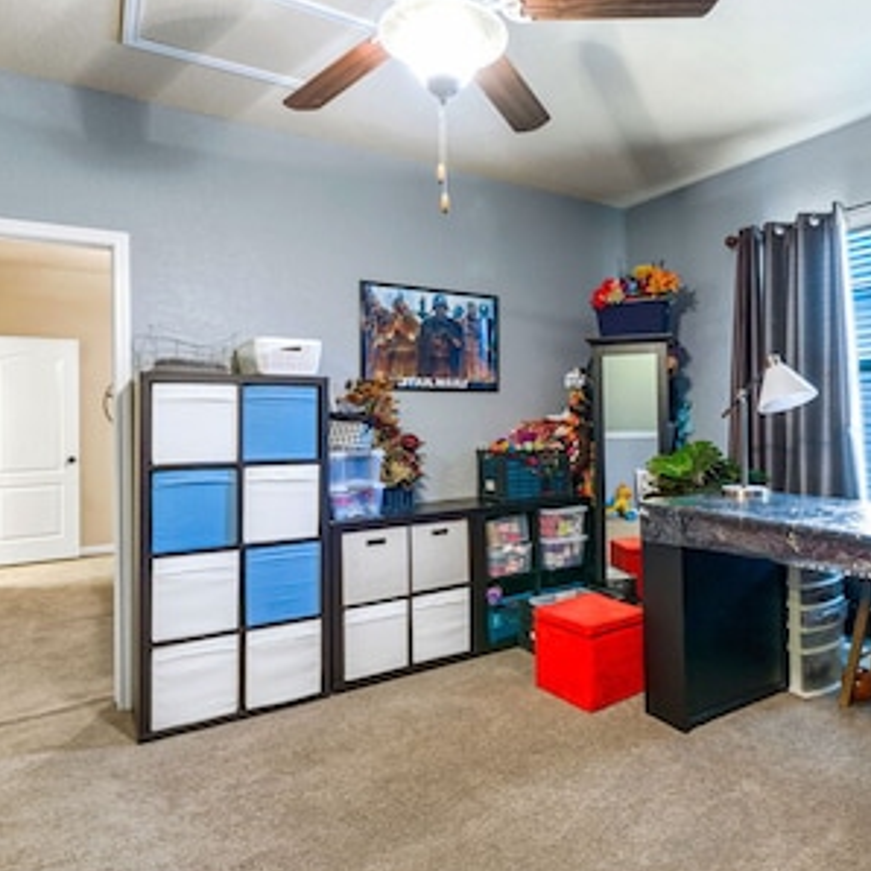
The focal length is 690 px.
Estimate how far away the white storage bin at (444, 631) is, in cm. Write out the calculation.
Edges: (441, 590), (441, 659)
True size ≈ 34.3 cm
Apparent size = 659 - 590 = 69 px
Depth = focal length · true size / apparent size = 690 · 34.3 / 69 = 343.0 cm
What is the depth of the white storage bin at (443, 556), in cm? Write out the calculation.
Edges: (440, 522), (440, 589)
True size ≈ 33.7 cm
Apparent size = 589 - 522 = 67 px
Depth = focal length · true size / apparent size = 690 · 33.7 / 67 = 347.1 cm
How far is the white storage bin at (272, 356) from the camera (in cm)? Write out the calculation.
Edges: (234, 354), (322, 359)
True size ≈ 38.8 cm
Apparent size = √((322 - 234)² + (359 - 354)²) = 88 px
Depth = focal length · true size / apparent size = 690 · 38.8 / 88 = 304.2 cm
